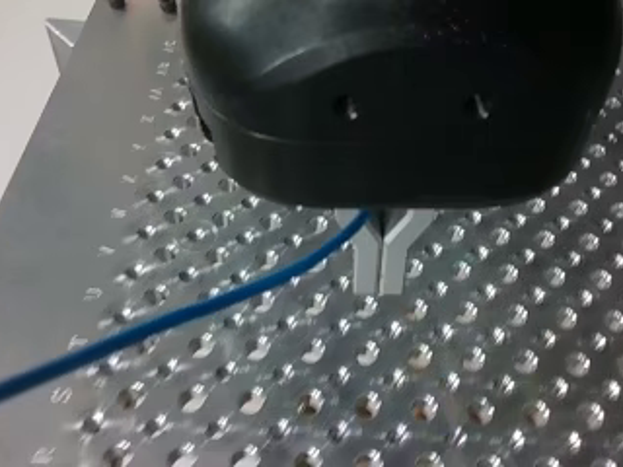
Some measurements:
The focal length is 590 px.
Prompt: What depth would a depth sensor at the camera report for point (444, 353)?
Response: The camera depth at point (444, 353) is 218 mm.

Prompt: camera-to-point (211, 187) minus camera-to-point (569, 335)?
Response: Along the optical axis, point (211, 187) lies beyond point (569, 335) by 38 mm.

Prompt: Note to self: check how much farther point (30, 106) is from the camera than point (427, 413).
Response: Along the optical axis, point (30, 106) is offset behind point (427, 413) by 97 mm.

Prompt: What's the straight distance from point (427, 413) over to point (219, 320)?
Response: Point (219, 320) lies at a distance from point (427, 413) of about 83 mm.

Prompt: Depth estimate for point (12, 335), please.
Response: Point (12, 335) is at a depth of 214 mm.

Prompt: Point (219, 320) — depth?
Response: The depth of point (219, 320) is 222 mm.

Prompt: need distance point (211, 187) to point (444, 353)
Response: As the crow flies, point (211, 187) to point (444, 353) is 123 mm.

